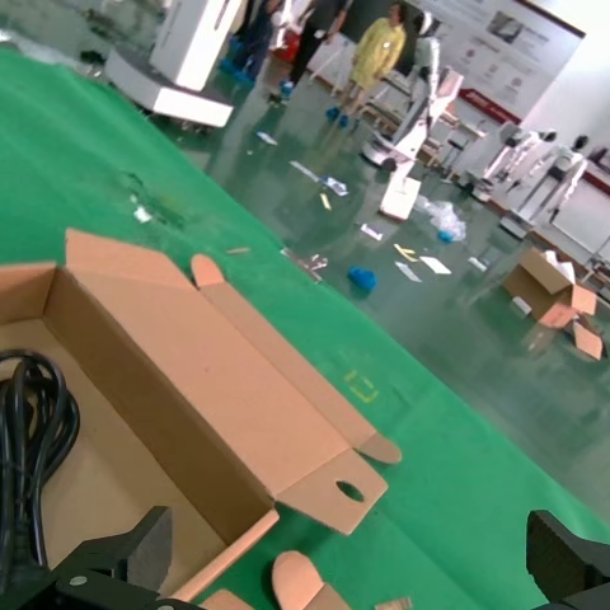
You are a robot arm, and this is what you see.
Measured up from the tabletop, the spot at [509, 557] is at zero centimetres.
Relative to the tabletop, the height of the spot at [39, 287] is three centimetres.
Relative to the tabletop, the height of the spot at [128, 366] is three centimetres.
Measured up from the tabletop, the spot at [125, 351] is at four centimetres.
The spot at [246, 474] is five centimetres above the tabletop.
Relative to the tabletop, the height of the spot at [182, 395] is five centimetres.
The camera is twenty-eight centimetres above the tabletop.
